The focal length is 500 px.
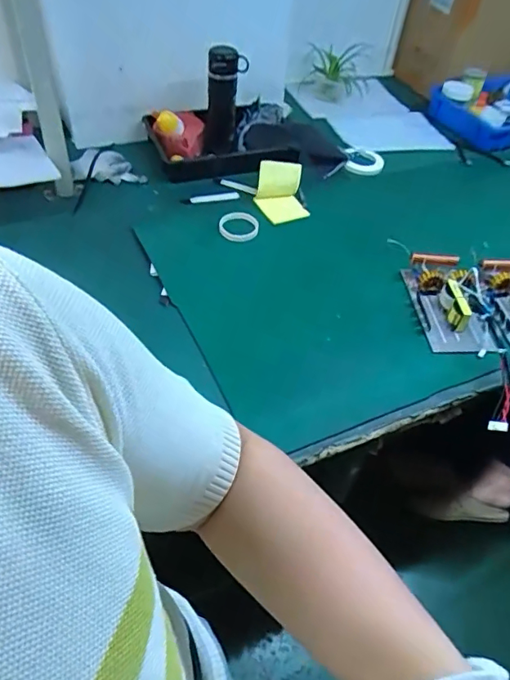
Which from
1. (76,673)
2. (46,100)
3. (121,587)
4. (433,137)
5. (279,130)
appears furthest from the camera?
(433,137)

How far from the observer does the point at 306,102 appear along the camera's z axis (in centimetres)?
156.0

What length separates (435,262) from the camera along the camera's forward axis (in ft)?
3.44

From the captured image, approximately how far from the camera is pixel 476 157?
4.675 feet

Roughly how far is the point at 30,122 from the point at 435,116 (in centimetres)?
124.5

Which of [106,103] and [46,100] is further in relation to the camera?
[106,103]

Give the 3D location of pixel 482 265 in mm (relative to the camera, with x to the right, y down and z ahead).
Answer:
(482, -158, 1051)

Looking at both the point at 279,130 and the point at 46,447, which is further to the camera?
the point at 279,130

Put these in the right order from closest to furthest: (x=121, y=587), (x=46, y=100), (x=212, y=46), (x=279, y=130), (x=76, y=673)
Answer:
(x=76, y=673) → (x=121, y=587) → (x=46, y=100) → (x=212, y=46) → (x=279, y=130)

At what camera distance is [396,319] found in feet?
3.46

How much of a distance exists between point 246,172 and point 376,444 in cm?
74.8

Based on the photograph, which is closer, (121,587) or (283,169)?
(121,587)

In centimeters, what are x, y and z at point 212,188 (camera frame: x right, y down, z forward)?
(-10.6, -37.4, 122.5)

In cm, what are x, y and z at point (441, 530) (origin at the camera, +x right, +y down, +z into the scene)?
(60.1, 61.4, 159.9)

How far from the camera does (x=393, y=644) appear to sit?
0.28 meters

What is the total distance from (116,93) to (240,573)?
131.2cm

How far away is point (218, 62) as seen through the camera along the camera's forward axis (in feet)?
3.78

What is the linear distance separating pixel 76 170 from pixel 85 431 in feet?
3.71

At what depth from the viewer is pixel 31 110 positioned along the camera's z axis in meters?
1.18

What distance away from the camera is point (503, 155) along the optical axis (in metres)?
1.53

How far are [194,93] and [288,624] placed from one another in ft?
4.06

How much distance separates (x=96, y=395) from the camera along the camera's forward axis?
21.0cm

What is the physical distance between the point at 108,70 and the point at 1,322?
1.34 m
